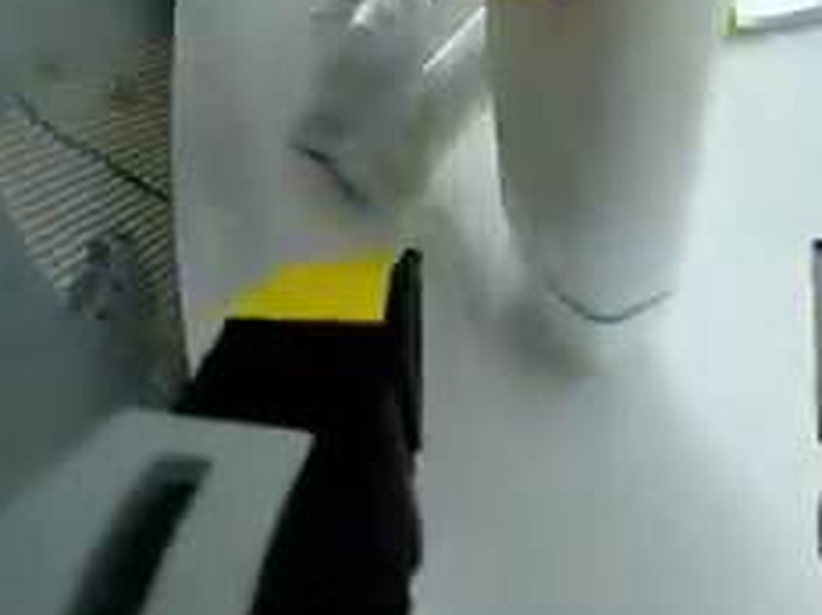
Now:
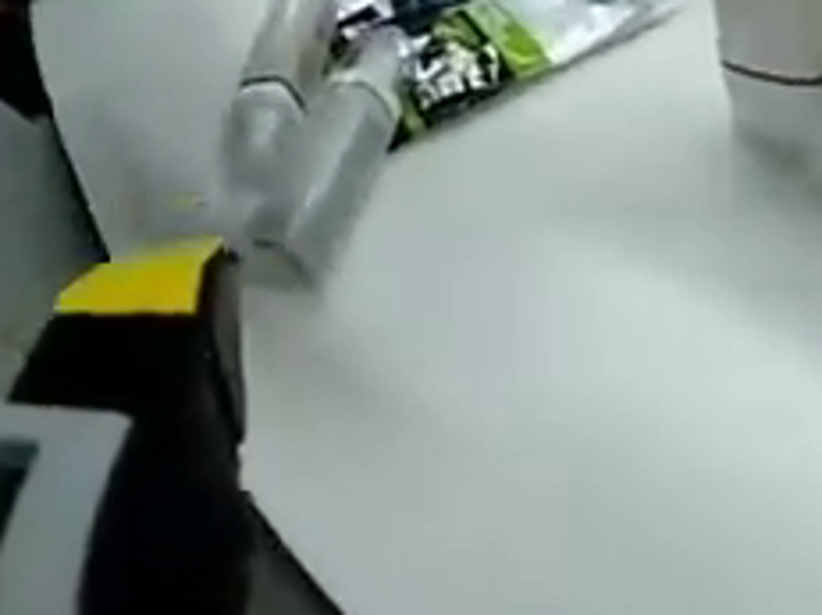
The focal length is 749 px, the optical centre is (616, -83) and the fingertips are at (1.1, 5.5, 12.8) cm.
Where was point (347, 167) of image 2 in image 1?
[444, 87]
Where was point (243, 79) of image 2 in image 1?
out of view
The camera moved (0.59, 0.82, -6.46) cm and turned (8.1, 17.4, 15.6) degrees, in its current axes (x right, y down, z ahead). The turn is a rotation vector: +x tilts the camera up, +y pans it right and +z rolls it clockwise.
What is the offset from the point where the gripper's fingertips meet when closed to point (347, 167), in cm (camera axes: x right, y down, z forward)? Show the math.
Same point in image 1: (444, 87)
Lens distortion: too large to triangulate
Depth ≈ 24.8 cm
Right of the camera ≈ -9.8 cm
Down from the camera ≈ 9.1 cm
Offset = (right, down, depth) - fingertips = (-9.8, 9.1, 24.8) - (1.1, 5.5, 12.8) = (-10.9, 3.6, 12.0) cm
Between the fingers? no
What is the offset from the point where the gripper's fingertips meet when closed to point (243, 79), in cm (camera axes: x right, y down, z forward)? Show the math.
Same point in image 1: out of view, so can't triangulate
Depth ≈ 29.4 cm
Right of the camera ≈ -16.4 cm
Down from the camera ≈ 7.1 cm
Offset = (right, down, depth) - fingertips = (-16.4, 7.1, 29.4) - (1.1, 5.5, 12.8) = (-17.5, 1.6, 16.6) cm
Between the fingers? no
